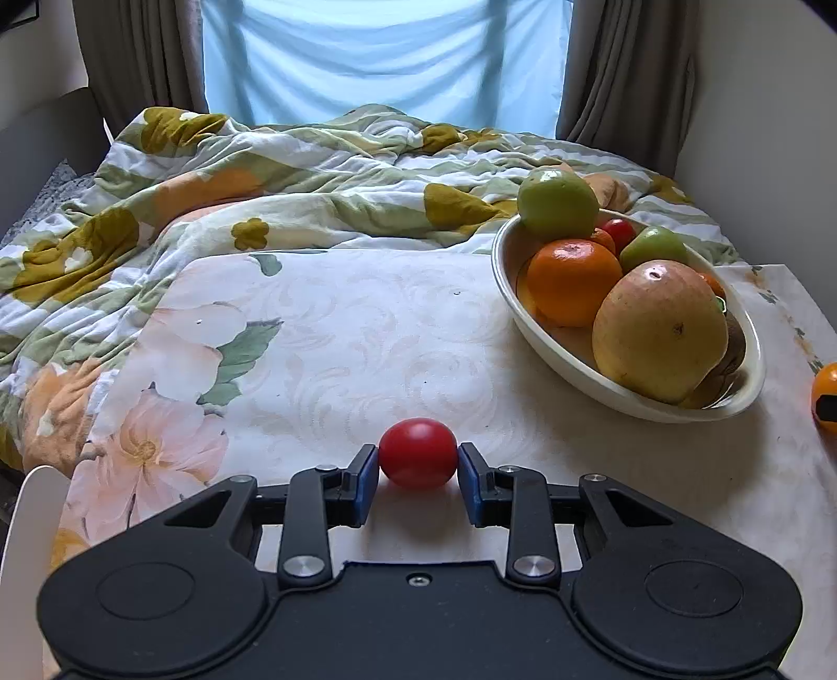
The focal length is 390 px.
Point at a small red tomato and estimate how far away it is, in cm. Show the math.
Pixel: (417, 452)
Edges: (416, 418), (419, 489)
Size in the image = √((419 - 416)² + (489 - 418)²) = 71 px
True size ≈ 2.7 cm
Depth = focal length · true size / size in the image = 390 · 2.7 / 71 = 14.8 cm
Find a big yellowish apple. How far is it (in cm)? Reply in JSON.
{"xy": [659, 329], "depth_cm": 13.8}
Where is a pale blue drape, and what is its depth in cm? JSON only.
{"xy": [387, 57], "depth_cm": 100.3}
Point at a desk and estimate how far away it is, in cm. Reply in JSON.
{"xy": [365, 325], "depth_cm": 21.9}
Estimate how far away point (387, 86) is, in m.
1.08
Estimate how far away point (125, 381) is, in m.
0.18
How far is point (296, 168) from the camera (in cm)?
68.6
